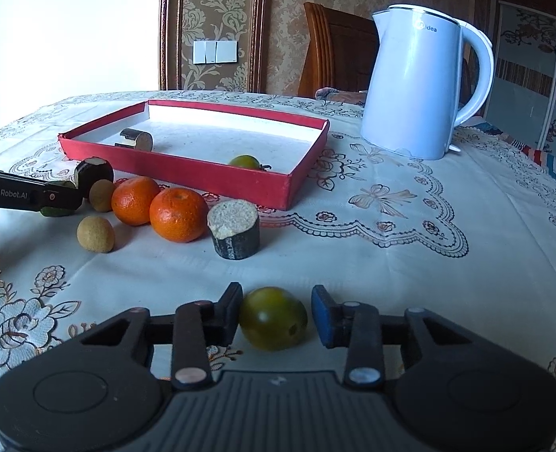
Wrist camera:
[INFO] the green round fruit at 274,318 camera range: 5 inches
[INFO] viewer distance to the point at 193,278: 7 inches
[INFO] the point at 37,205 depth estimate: 6 inches
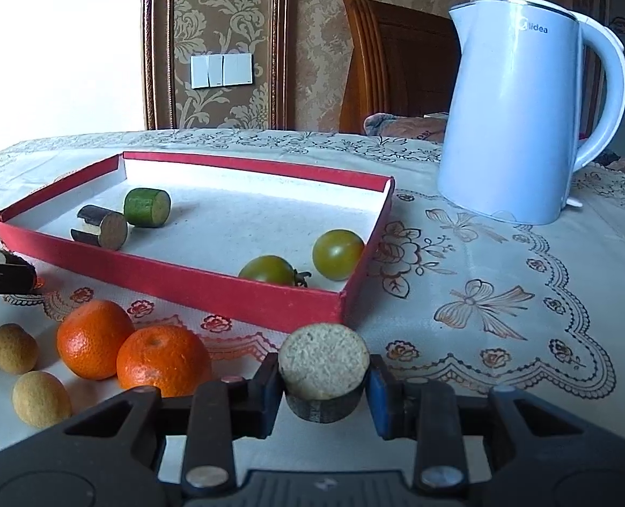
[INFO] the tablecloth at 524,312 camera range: 9 inches
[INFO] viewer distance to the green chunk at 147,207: 12 inches
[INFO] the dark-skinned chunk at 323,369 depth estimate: 5 inches
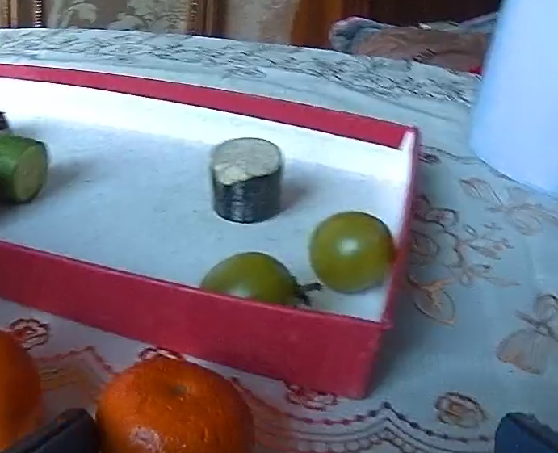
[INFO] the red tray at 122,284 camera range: 8 inches
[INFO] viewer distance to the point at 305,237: 11 inches
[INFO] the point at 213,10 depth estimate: 45 inches
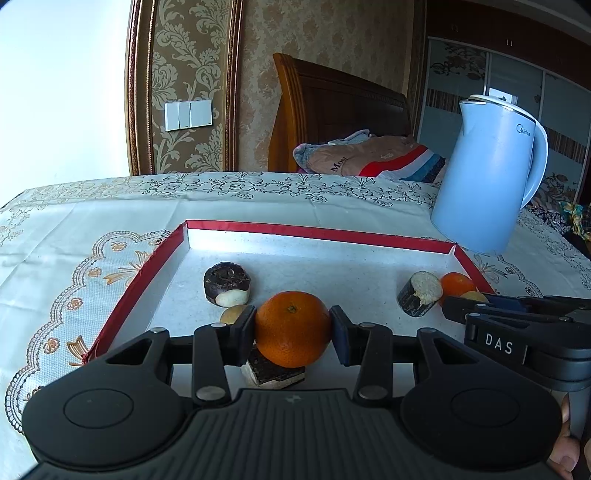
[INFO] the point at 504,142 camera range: 11 inches
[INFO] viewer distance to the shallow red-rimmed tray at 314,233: 12 inches
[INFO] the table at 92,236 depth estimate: 12 inches
